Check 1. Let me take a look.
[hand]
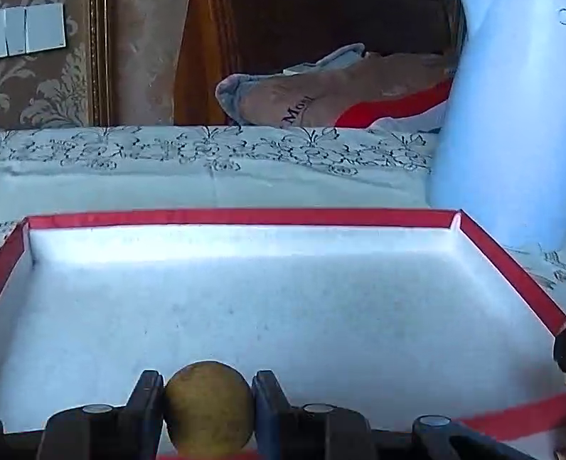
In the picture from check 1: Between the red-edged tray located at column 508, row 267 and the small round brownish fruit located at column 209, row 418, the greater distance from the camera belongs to the red-edged tray.
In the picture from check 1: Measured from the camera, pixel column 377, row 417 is 24.4 cm away.
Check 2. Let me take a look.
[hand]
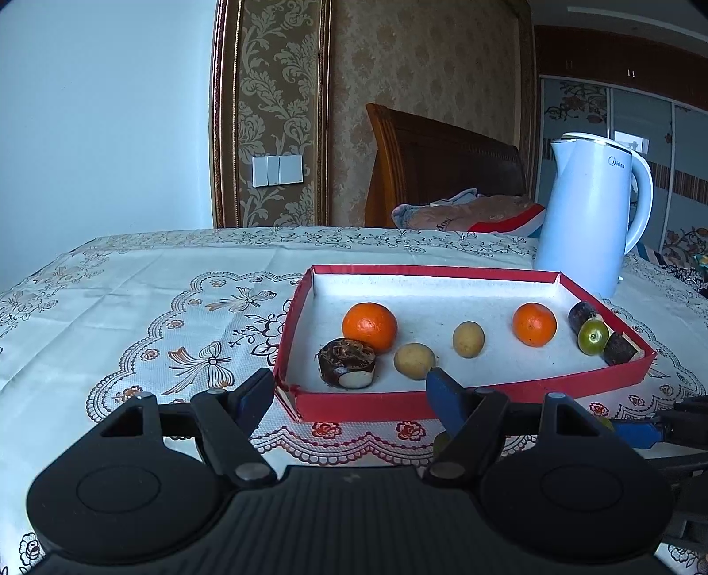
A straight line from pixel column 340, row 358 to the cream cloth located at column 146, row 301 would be 26.2 cm long.
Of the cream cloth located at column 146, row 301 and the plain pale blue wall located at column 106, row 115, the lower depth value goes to the cream cloth.
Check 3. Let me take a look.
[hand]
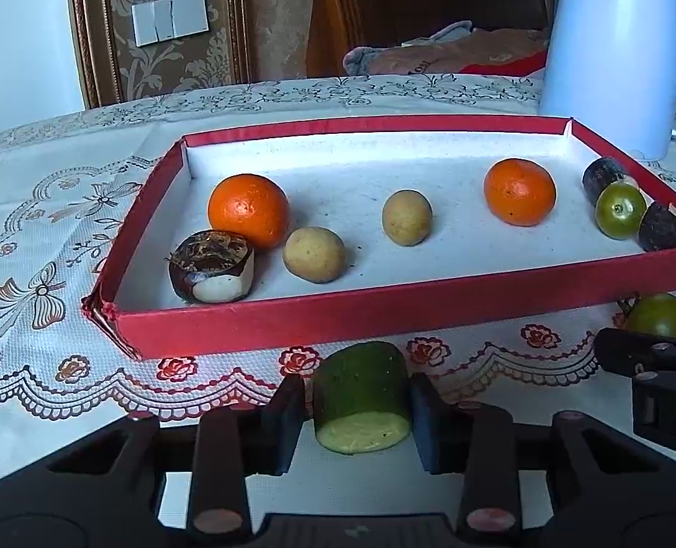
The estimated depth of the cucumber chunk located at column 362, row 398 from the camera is 13.4 cm.
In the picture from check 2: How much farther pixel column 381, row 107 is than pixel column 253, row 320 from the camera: 84.3 cm.
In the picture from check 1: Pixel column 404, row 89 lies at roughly 142.7 cm from the camera.
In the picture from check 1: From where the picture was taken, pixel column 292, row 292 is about 33.1 cm away.
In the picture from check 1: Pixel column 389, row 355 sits 28.7 cm from the camera.
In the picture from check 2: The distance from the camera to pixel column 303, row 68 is 86.0 cm.
